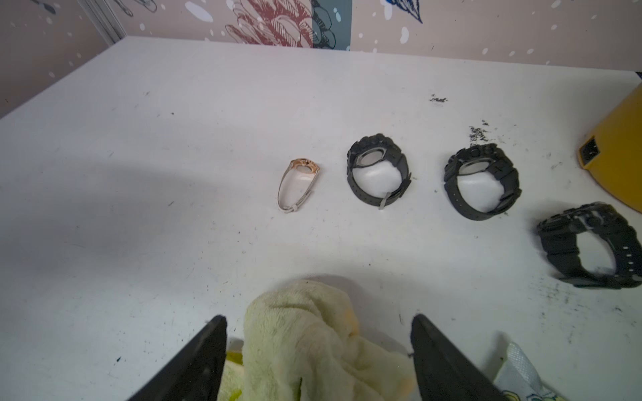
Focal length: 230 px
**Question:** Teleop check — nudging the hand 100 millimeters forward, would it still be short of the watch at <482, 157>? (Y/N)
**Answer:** Y

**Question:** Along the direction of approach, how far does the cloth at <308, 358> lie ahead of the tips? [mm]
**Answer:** approx. 14 millimeters

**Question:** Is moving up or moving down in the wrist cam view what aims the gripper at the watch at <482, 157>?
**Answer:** up

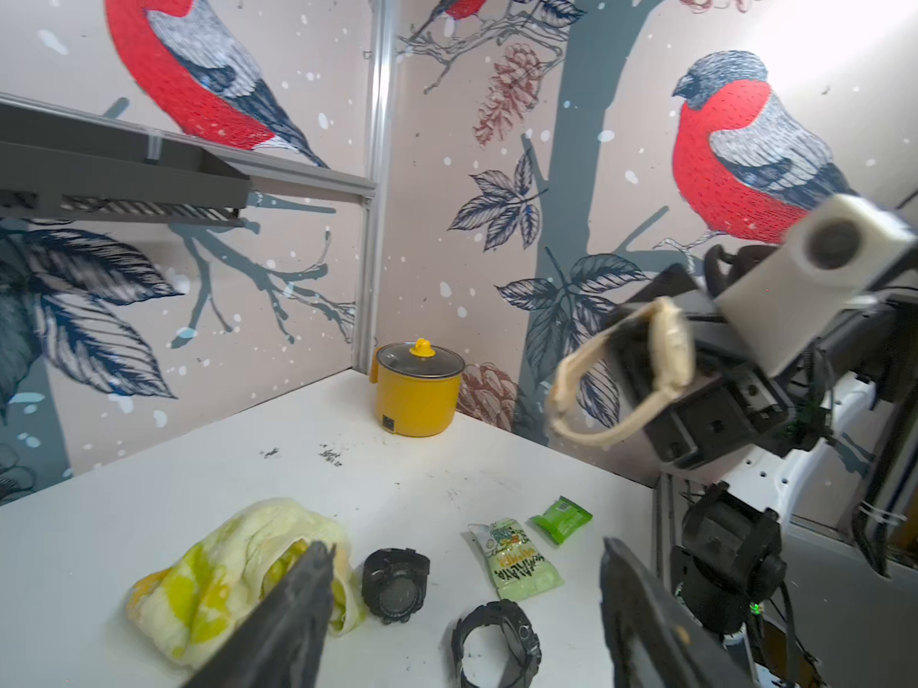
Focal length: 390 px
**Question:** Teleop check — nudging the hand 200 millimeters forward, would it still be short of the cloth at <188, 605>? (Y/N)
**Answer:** N

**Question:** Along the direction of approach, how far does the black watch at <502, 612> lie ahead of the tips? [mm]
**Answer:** approx. 165 millimeters

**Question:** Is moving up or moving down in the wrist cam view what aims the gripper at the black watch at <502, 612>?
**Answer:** down

